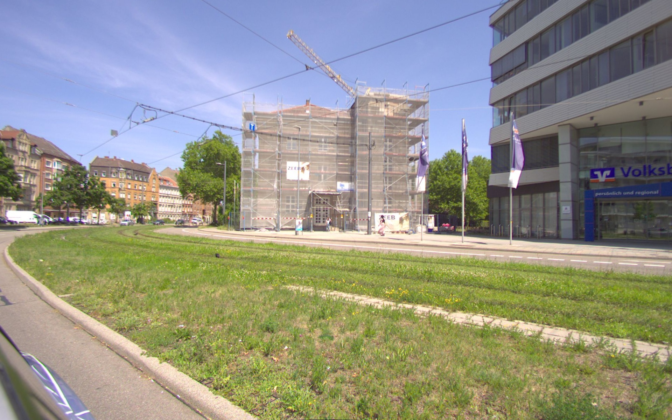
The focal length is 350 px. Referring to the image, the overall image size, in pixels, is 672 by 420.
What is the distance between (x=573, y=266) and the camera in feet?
38.5

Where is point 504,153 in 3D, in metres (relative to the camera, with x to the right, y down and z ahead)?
(15.62, -4.88, 31.48)

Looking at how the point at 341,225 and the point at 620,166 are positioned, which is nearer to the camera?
the point at 620,166

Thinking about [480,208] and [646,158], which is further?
[480,208]

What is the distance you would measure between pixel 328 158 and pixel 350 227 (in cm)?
813

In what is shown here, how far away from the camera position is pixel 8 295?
6.76 meters

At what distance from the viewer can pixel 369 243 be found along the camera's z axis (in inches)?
813

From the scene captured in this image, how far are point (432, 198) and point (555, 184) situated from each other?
3399 cm

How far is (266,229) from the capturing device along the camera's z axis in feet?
127

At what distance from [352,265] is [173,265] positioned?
16.6ft

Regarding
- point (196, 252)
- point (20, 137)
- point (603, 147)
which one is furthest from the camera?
point (20, 137)

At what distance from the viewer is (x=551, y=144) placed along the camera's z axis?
28240 millimetres

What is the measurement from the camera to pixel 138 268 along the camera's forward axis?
9.71m

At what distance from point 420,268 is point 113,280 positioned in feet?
23.6

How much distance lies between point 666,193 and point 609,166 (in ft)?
14.1

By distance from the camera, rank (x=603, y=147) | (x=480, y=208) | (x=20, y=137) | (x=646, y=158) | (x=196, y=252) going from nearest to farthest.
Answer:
(x=196, y=252) → (x=646, y=158) → (x=603, y=147) → (x=480, y=208) → (x=20, y=137)

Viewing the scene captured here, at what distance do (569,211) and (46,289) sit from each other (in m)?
29.5

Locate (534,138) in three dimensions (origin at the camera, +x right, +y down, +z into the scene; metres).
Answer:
(17.00, -5.73, 29.13)

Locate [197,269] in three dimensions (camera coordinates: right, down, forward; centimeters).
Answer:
(-356, 157, 935)

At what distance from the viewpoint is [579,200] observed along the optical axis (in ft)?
86.8

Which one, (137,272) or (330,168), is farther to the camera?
(330,168)

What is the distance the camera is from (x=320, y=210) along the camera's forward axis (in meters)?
40.1

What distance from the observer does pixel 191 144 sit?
2554 inches
